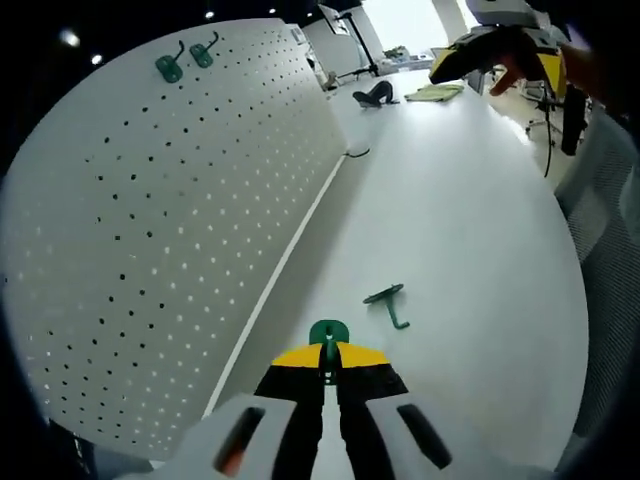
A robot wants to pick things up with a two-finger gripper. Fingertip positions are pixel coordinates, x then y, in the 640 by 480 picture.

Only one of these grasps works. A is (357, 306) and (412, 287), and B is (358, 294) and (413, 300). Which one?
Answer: A

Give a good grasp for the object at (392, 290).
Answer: [[381, 288], [388, 307]]

